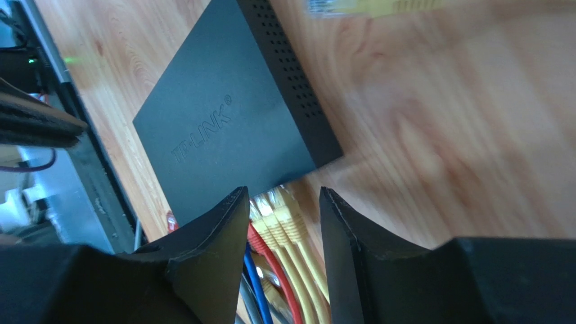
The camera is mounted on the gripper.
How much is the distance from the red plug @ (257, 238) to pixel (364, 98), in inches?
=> Approx. 4.4 in
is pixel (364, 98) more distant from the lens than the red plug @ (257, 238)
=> Nope
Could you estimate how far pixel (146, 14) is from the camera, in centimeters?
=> Approx. 22.9 cm
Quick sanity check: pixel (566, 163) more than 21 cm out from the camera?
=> Nope
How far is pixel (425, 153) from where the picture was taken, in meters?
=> Approx. 0.124 m
